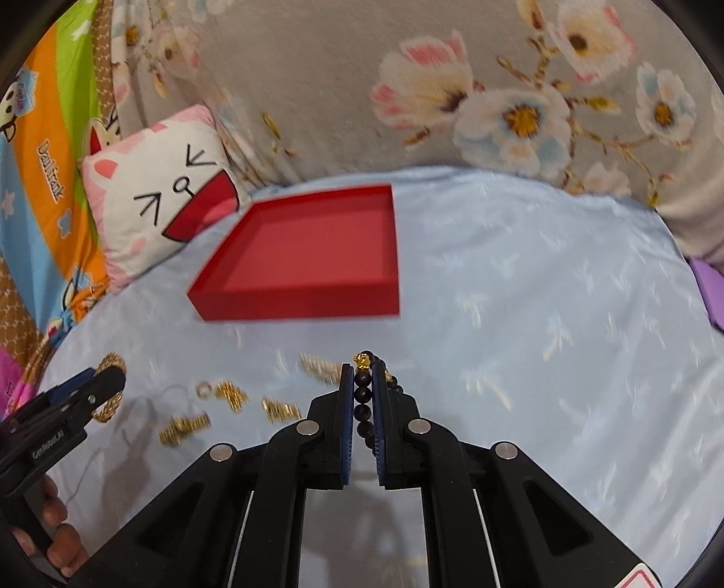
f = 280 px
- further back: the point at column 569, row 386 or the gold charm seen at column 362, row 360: the point at column 569, row 386
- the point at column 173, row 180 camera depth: 0.419 m
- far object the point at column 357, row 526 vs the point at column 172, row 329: the point at column 172, row 329
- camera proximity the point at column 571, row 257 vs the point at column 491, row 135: the point at column 571, row 257
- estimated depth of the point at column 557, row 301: 0.256 m
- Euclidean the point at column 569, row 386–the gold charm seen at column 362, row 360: 0.196 m
